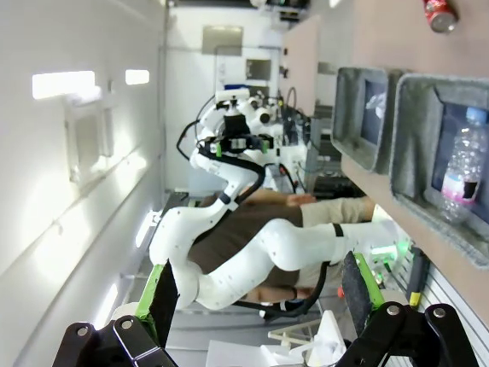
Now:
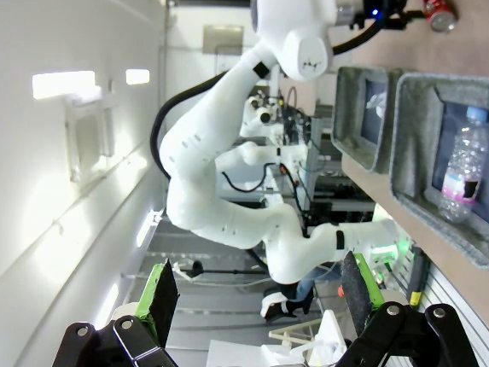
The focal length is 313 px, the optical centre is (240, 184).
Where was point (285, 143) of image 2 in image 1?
[284, 144]
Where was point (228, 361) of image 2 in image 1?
[227, 361]
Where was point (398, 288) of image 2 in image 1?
[398, 289]
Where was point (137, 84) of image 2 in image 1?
[137, 84]
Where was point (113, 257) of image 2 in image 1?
[112, 257]
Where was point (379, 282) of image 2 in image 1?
[378, 282]
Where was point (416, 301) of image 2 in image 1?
[416, 301]
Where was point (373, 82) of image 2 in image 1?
[373, 83]
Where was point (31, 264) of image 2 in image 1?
[30, 263]
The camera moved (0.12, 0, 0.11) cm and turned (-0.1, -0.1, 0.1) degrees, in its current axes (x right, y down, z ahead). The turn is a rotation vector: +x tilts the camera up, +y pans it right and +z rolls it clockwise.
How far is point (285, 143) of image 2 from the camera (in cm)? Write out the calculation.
Same point in image 1: (284, 144)
Lens distortion: small
With the camera's turn undone = (284, 144) rotated by (0.1, 0.1, -0.1) degrees = (284, 143)
Shift in x = 284 - 285 = -1 px, too small to triangulate
Estimated depth: about 232.7 cm
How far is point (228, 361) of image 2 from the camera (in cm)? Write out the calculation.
Same point in image 1: (227, 361)
Lens distortion: too large to triangulate
Estimated depth: about 102.2 cm
